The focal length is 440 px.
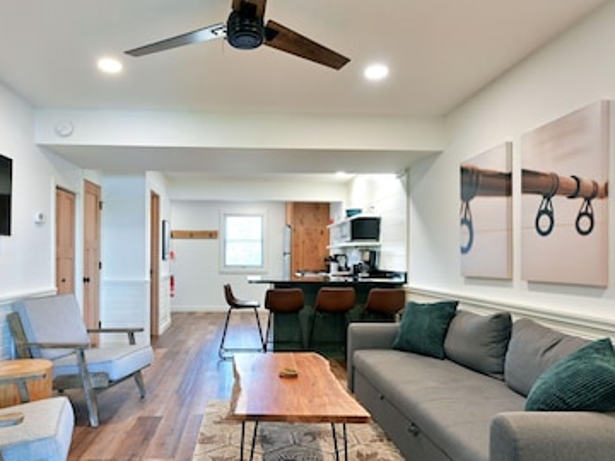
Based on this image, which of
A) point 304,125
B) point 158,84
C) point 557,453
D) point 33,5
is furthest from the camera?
point 304,125

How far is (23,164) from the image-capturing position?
3.63m

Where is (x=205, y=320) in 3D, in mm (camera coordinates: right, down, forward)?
(-1991, 1745, 8129)

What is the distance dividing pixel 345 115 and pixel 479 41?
59.6 inches

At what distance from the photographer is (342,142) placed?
4329 mm

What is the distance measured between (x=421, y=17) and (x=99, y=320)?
517 cm

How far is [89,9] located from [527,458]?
2934mm

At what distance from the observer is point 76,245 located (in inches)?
192

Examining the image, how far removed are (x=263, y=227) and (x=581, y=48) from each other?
7.27 meters

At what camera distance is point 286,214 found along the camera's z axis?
9.50 m

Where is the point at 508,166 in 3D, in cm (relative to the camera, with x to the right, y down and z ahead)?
(142, -44, 338)

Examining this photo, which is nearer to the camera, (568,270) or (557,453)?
(557,453)

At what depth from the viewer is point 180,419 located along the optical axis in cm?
314

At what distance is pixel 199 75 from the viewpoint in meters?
3.28

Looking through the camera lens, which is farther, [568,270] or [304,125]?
[304,125]

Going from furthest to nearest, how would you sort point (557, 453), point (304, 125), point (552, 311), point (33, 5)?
point (304, 125) → point (552, 311) → point (33, 5) → point (557, 453)

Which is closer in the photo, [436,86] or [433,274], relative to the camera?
[436,86]

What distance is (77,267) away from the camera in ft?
15.9

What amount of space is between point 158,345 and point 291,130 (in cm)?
357

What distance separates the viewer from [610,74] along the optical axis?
8.43 feet

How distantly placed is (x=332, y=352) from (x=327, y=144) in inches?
100

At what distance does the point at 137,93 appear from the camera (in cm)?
358

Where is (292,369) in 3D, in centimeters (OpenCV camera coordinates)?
(-11, 91, 279)
